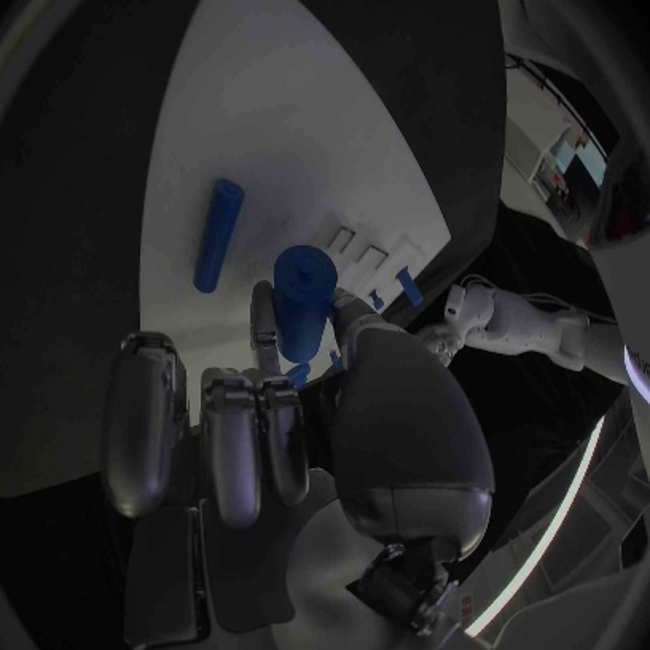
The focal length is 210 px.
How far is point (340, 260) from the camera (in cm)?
16.5
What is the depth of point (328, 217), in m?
0.140
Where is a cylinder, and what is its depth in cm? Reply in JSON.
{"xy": [227, 199], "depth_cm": 8.1}
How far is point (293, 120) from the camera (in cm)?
7.8
